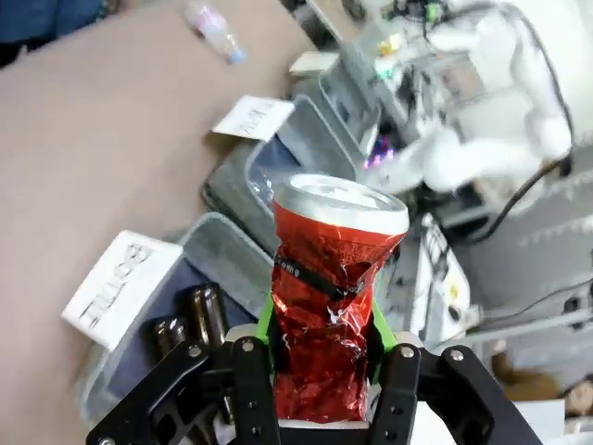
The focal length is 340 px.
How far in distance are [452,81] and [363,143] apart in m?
2.179

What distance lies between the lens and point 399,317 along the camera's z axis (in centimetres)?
108.7

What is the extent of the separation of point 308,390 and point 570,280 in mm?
3317

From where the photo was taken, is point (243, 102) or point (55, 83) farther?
point (243, 102)

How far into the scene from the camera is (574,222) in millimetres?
2285

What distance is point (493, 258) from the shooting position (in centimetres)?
286.9

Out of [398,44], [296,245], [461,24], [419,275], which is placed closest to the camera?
[296,245]

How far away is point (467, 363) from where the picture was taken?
0.096 m

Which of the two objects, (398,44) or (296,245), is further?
(398,44)

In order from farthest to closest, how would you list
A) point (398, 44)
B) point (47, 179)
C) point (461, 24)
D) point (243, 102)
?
point (398, 44)
point (461, 24)
point (243, 102)
point (47, 179)

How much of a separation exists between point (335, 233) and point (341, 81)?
0.926 meters

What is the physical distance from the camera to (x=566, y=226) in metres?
2.338

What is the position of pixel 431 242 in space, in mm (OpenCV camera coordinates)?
(551, 62, 1301)

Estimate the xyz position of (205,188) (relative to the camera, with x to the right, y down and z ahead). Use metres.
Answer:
(-0.141, -0.060, 0.505)

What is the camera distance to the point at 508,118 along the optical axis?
2.768 m

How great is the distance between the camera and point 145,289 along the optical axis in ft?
1.034

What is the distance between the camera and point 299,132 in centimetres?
68.1

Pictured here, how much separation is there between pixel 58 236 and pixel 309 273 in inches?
13.93

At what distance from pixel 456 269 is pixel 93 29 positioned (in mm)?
1601

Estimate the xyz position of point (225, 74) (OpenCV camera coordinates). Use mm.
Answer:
(-141, -304, 614)

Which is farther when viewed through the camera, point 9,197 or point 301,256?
point 9,197

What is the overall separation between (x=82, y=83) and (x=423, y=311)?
3.687ft

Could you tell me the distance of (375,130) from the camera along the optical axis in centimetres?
85.8
